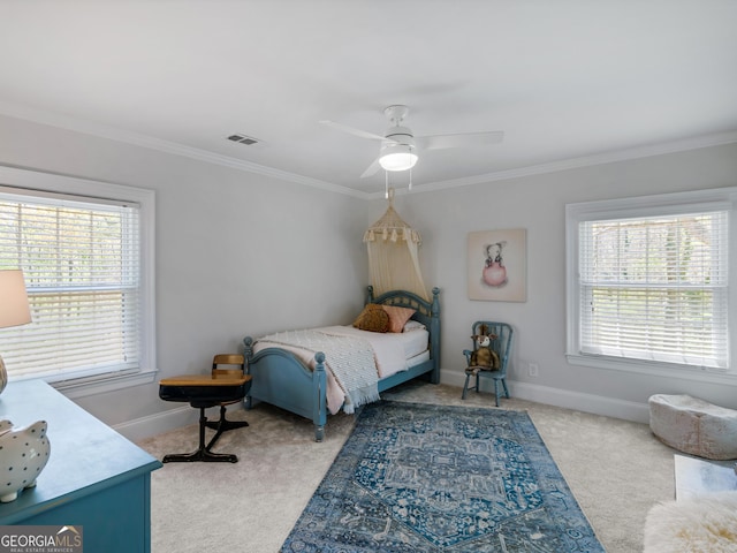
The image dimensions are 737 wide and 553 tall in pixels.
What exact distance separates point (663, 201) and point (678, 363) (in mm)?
1432

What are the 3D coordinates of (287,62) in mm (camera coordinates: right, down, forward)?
(-438, -1152, 2100)

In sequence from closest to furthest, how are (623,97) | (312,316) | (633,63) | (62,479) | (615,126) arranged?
(62,479) < (633,63) < (623,97) < (615,126) < (312,316)

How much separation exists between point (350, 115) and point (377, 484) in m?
2.54

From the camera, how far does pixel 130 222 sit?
3.23m

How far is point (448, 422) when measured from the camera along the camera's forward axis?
361 centimetres

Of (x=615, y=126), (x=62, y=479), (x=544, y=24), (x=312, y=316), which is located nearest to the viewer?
(x=62, y=479)

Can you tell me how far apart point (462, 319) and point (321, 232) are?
6.71ft

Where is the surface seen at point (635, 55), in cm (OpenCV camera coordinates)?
(140, -116, 204)

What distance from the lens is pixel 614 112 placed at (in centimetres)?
276

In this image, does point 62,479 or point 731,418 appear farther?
point 731,418

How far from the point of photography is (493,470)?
2.73 metres

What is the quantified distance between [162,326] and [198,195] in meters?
1.24

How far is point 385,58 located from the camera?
2053mm

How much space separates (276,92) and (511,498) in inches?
115

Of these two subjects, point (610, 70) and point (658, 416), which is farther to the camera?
point (658, 416)

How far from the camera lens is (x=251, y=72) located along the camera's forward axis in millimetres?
2199

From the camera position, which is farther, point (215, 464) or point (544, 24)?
point (215, 464)

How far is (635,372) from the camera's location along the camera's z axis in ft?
11.9

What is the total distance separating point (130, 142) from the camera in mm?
3178

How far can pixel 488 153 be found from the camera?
370 centimetres

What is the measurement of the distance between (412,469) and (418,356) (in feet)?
6.12

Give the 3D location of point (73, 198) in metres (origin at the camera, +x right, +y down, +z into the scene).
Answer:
(-2.20, -0.58, 2.89)
